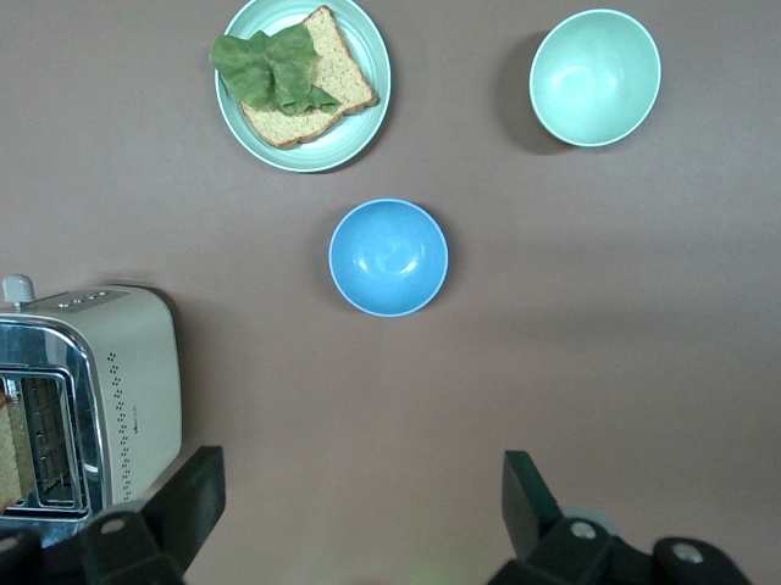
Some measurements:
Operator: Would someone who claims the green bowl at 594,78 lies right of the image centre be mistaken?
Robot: no
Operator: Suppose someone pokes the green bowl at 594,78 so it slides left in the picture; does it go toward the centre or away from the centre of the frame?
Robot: toward the centre
